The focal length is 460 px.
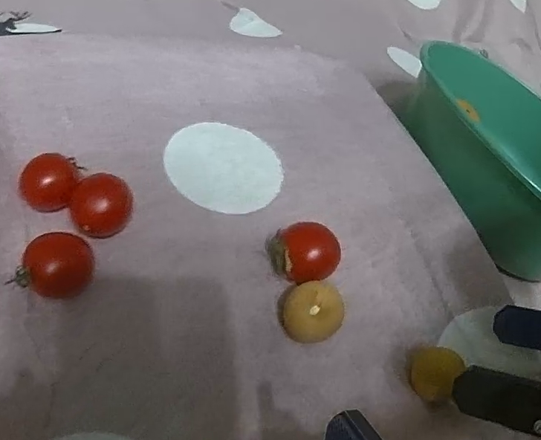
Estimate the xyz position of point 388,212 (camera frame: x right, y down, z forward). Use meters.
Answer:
(0.069, -0.005, 0.260)

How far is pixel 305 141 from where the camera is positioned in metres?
0.29

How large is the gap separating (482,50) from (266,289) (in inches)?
22.33

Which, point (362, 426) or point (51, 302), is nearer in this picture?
point (362, 426)

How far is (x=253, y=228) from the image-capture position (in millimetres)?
235

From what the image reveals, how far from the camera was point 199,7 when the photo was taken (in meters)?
0.40

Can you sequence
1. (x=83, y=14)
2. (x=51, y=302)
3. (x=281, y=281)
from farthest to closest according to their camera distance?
(x=83, y=14) → (x=281, y=281) → (x=51, y=302)

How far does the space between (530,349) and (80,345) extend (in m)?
0.22

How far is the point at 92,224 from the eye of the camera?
18.8 centimetres

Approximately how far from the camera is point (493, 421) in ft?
0.46

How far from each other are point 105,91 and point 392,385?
224 millimetres

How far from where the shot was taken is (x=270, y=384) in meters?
0.18

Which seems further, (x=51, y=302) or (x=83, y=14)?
(x=83, y=14)

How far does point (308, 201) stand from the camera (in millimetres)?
256

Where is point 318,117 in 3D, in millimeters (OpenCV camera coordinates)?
(34, -69, 303)

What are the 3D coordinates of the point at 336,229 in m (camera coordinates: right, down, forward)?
(0.036, 0.004, 0.249)

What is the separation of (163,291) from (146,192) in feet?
0.19

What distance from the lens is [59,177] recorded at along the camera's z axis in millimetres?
189

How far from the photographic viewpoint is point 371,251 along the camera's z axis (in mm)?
246

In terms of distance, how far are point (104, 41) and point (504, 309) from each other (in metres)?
0.27

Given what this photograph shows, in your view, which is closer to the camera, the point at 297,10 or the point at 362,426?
the point at 362,426

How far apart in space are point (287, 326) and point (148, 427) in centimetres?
7.3

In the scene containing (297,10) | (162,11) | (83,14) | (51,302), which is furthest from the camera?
(297,10)
